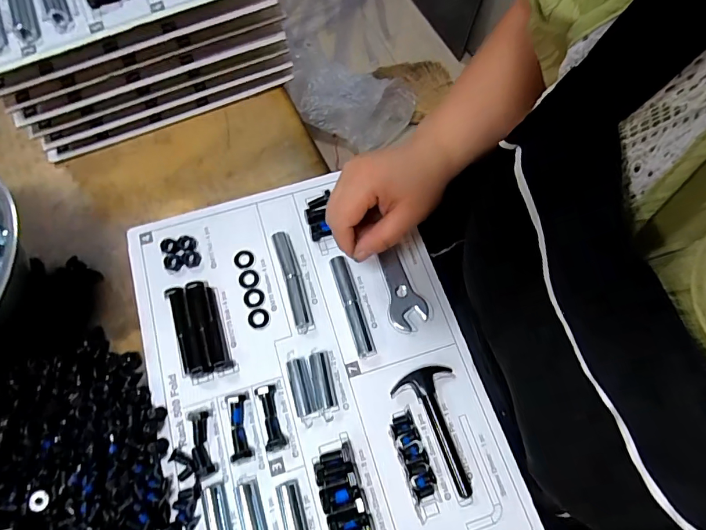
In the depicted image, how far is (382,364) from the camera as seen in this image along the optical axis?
38.4 centimetres

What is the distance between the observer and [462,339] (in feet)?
1.286

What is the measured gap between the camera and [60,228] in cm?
44.0

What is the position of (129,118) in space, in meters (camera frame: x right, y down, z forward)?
(-0.243, -0.159, 0.464)

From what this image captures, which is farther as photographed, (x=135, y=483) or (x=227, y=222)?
(x=227, y=222)

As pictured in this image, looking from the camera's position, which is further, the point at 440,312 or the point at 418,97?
the point at 418,97

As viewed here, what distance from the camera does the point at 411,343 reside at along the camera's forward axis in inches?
15.37

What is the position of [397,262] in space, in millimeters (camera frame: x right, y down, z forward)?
(43, -2, 413)

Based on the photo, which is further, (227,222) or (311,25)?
(311,25)

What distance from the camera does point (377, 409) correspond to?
371 millimetres

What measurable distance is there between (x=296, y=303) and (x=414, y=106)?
1088 millimetres

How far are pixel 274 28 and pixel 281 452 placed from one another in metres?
0.413

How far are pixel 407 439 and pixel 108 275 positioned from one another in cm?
32.5

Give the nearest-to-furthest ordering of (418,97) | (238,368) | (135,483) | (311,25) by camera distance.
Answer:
(135,483)
(238,368)
(418,97)
(311,25)

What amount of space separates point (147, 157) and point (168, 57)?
11.2 centimetres

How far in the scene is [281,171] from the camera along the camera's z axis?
46.2 cm

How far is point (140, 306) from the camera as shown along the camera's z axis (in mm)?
404

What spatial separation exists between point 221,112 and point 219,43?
80mm

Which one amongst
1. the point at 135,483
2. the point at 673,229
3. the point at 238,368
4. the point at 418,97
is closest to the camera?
the point at 673,229

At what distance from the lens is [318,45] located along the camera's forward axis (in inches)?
58.83

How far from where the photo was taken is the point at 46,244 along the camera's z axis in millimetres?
431

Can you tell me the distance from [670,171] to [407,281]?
24.4 cm

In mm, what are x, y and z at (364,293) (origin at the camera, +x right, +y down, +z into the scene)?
(11, 27, 409)
